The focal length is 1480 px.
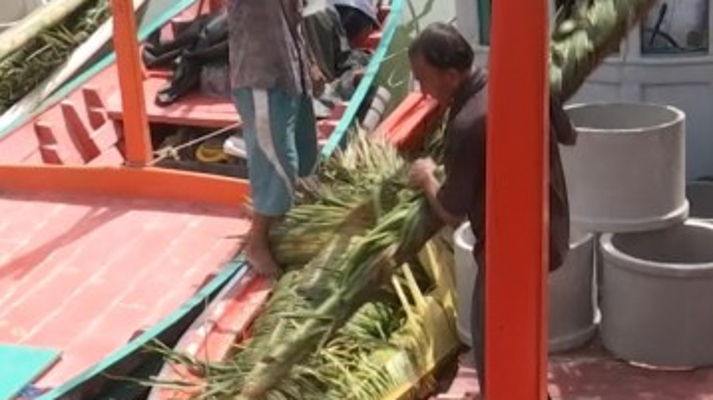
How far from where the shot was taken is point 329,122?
854 cm

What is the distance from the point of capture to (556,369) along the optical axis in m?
5.75

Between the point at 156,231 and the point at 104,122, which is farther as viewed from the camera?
the point at 104,122

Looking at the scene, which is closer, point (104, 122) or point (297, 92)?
point (297, 92)

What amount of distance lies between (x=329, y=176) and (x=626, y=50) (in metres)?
1.46

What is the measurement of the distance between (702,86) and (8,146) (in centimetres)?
402

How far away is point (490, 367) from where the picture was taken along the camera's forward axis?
2912mm

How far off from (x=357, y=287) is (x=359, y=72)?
434 cm

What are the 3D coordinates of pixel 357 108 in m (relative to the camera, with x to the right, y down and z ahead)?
(0.01, -0.52, 8.53)

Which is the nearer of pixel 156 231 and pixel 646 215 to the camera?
pixel 646 215

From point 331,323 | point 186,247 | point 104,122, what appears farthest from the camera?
point 104,122

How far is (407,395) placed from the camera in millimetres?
5659

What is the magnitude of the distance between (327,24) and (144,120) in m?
2.10

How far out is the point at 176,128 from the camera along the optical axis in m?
9.19

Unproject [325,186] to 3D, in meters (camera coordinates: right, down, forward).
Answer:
(-0.13, -0.06, 6.62)

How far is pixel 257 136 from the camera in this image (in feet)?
20.8

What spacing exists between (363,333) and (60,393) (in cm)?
120

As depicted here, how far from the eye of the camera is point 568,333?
584cm

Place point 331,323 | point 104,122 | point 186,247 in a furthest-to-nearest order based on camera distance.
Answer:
point 104,122 → point 186,247 → point 331,323

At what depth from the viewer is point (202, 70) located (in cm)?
931

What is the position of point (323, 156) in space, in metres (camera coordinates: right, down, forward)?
(-0.16, -0.21, 7.25)

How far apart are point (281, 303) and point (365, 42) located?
15.0ft

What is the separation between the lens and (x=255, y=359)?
5414mm
